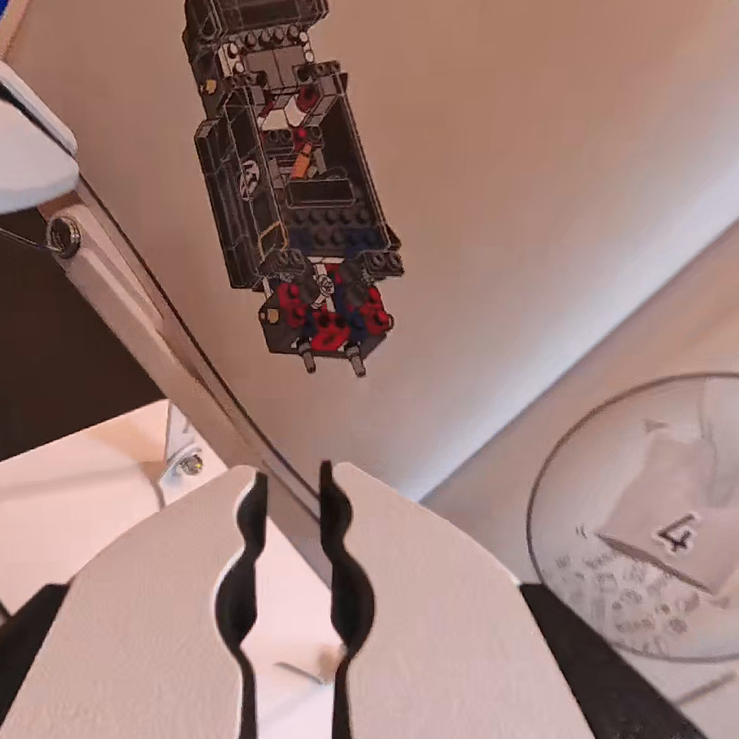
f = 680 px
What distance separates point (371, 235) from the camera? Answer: about 6.3 in
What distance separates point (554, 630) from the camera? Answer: about 3.4 in
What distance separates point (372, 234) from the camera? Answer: about 6.3 in
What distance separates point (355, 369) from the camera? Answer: about 6.4 in
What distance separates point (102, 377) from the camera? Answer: about 15.0 in
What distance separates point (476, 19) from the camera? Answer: about 6.1 in
